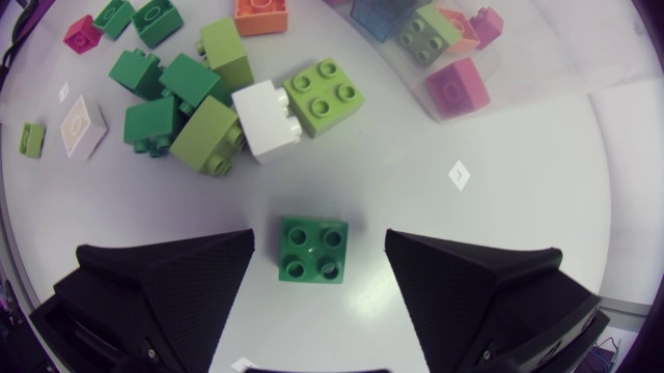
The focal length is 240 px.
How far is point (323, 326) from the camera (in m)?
0.121
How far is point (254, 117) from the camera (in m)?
0.097
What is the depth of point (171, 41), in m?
0.124
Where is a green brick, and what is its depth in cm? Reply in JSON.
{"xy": [326, 98], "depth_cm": 11.3}
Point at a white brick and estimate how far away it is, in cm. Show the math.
Pixel: (273, 130)
Endpoints: (244, 130), (287, 113)
Size in the image = sqrt((287 - 244)^2 + (130 - 113)^2) = 46 px
Physical size: about 2.0 cm
Depth = focal length * physical size / size in the image = 240 * 2.0 / 46 = 10.4 cm
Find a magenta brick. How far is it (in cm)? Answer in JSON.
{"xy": [454, 84], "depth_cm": 10.4}
